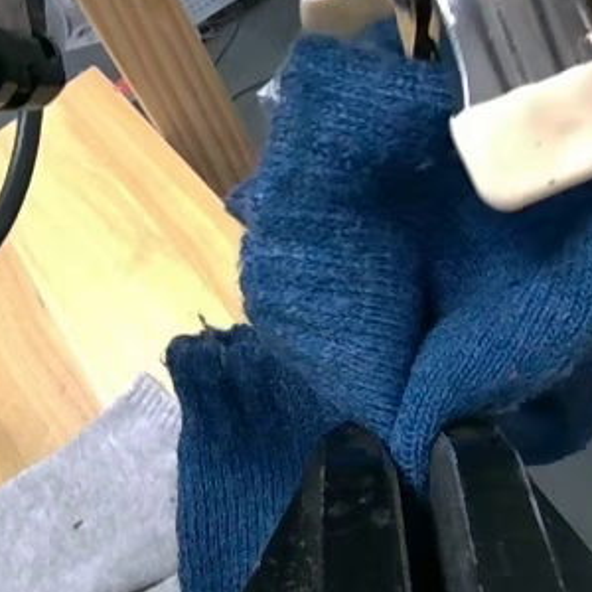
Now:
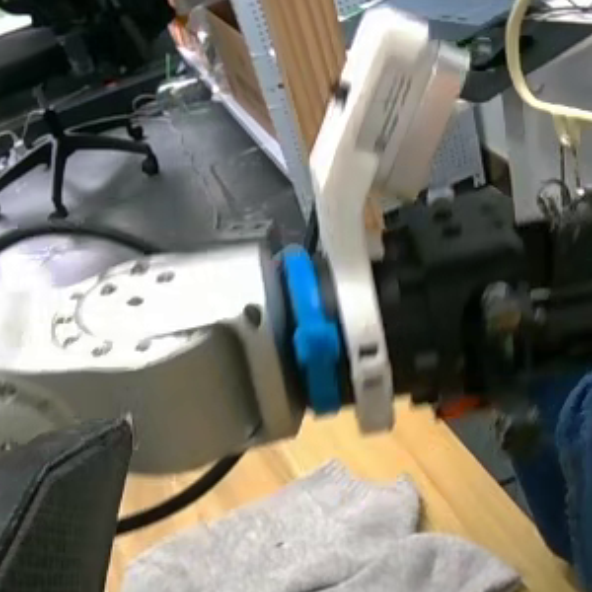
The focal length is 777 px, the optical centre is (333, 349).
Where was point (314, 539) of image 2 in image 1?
[126, 510]
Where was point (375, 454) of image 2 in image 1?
hidden
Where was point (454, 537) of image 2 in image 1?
hidden
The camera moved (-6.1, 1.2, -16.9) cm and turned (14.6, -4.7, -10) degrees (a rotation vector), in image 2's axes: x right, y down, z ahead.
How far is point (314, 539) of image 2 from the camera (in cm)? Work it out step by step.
Same point in image 1: (126, 510)
Lens distortion: small
Corrected for the turn = (126, 510) rotated by (-14.6, 4.7, 10) degrees = (134, 689)
Parallax in x = 134 - 314 = -180 px
Pixels from centre = 134 - 333 = -199 px
Depth = (focal length * move right - pixels from centre * move ahead) / parallax = (777 * (-6.1) - (-199) * (-16.9)) / (-180) = (-4739.7 - 3363.1) / (-180) = -8102.8 / (-180) = 45.0 cm
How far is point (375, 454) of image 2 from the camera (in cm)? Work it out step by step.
Same point in image 1: hidden, so can't triangulate
Depth: about 49.1 cm
